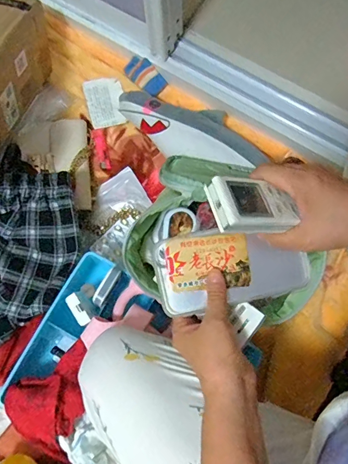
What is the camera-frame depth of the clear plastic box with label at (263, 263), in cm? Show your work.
Opposite edges: (155, 277), (309, 265)
Real size parallel to the image plane ≈ 15.8 cm
Apparent size = √((309 − 155)² + (277 − 265)²) = 154 px
Focal length ≈ 390 px
Depth = focal length × real size / apparent size = 390 × 15.8 / 154 = 40.0 cm
